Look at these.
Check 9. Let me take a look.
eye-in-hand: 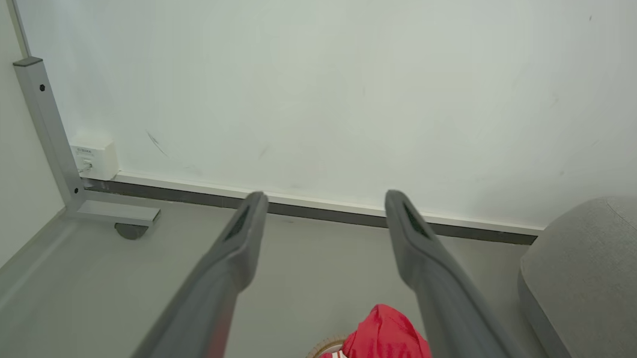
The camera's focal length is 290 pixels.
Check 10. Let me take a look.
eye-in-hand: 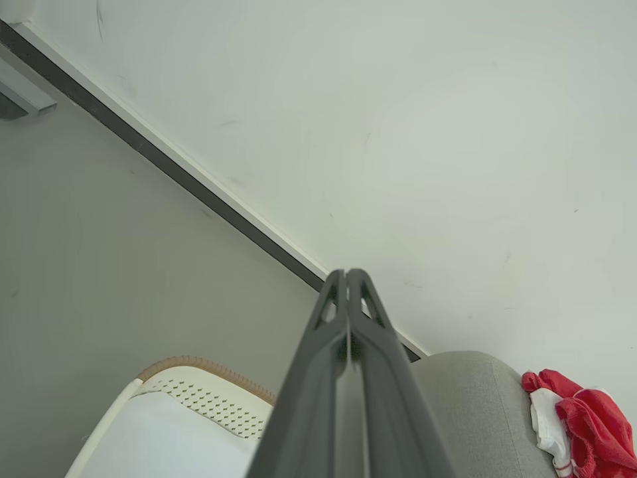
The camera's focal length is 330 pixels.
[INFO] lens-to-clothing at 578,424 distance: 46.9 cm
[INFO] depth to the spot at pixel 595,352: 86.5 cm
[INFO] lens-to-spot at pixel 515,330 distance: 86.7 cm
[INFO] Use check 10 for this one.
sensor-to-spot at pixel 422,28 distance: 51.5 cm
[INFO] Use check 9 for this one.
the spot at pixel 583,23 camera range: 55.6 cm
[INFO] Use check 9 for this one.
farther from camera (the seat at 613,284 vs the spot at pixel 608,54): the spot at pixel 608,54
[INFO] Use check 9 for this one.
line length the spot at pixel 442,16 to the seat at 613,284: 54.5 cm
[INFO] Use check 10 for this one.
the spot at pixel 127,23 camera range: 58.3 cm
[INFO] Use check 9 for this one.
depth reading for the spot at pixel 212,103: 65.9 cm
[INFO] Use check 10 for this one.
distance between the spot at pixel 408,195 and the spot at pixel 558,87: 31.7 cm
